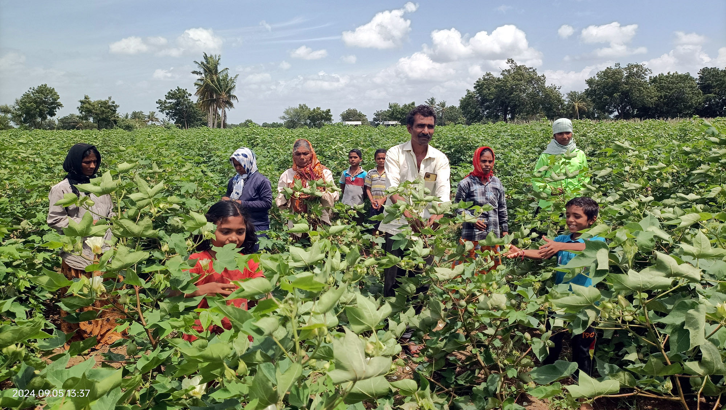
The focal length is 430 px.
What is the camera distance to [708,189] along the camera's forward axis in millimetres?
2695

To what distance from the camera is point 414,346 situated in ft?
9.74

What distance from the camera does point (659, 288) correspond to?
3.35ft

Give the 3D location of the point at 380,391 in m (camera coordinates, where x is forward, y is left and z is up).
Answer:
(0.97, -0.04, -0.42)

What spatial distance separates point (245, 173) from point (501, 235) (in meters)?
2.53

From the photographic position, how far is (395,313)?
212 centimetres

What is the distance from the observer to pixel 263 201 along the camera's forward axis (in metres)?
4.04

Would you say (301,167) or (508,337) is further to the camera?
(301,167)

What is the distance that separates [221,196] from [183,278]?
340 centimetres

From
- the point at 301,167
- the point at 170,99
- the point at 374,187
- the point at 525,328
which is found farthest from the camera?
the point at 170,99

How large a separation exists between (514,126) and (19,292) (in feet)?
56.5

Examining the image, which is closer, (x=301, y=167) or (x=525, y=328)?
(x=525, y=328)

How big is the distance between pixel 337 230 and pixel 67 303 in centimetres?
91

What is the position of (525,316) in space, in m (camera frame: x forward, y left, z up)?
(1.73, -0.66, -0.45)

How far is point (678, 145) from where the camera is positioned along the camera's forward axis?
3.90 m

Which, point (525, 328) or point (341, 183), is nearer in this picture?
point (525, 328)

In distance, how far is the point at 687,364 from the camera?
3.43 feet

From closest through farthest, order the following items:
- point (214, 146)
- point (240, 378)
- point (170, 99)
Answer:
point (240, 378)
point (214, 146)
point (170, 99)

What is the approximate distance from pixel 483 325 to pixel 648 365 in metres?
1.14

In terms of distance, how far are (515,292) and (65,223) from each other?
10.6 ft

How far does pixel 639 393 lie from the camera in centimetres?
110

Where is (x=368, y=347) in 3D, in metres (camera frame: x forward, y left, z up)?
(0.85, -0.01, -0.28)

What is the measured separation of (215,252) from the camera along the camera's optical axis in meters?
2.26
